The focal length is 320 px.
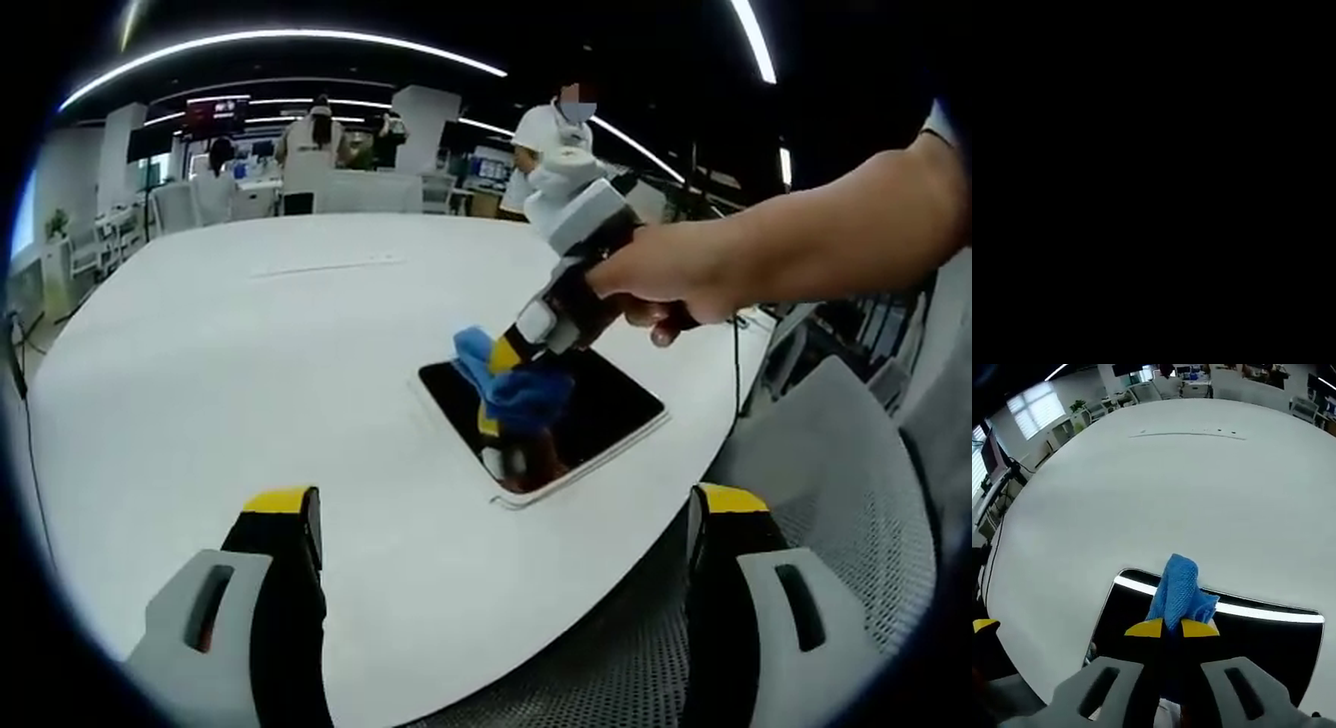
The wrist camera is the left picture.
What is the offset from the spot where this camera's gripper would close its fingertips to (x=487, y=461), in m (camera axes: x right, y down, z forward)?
(-0.006, 0.020, 0.104)

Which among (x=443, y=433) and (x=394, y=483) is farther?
(x=443, y=433)

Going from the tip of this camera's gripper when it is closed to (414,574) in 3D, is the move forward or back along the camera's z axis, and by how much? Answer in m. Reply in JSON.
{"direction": "forward", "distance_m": 0.023}

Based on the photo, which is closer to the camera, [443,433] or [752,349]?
[443,433]

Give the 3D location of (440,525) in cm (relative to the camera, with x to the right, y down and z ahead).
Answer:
(-3.7, 10.0, 17.9)

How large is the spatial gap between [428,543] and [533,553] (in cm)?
6.5

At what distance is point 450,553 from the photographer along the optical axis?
0.16 metres

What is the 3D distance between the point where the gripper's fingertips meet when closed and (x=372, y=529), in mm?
98

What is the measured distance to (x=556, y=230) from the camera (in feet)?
0.68

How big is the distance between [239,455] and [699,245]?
0.34 meters

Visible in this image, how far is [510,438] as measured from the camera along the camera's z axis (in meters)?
0.25

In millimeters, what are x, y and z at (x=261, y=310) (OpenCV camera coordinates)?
(-320, -72, 342)

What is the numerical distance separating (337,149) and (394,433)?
2528 mm

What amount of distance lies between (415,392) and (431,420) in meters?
0.04

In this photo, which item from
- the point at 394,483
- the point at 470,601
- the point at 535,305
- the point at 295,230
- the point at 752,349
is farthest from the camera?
the point at 295,230

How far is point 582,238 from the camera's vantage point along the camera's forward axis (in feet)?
0.67

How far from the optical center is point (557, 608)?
143 millimetres

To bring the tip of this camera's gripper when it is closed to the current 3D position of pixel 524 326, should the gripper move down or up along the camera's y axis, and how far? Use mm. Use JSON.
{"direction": "up", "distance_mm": 78}

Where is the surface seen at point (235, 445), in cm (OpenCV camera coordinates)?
(-20.1, 6.2, 17.7)

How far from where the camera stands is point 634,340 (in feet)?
1.64

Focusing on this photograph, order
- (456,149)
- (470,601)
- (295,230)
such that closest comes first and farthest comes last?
(470,601) → (295,230) → (456,149)

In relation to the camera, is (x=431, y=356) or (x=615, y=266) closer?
(x=615, y=266)

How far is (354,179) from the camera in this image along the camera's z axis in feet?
3.31

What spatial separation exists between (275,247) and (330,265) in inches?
8.68

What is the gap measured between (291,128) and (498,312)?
2410mm

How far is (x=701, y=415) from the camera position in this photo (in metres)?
0.34

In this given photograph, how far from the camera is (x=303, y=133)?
1.52m
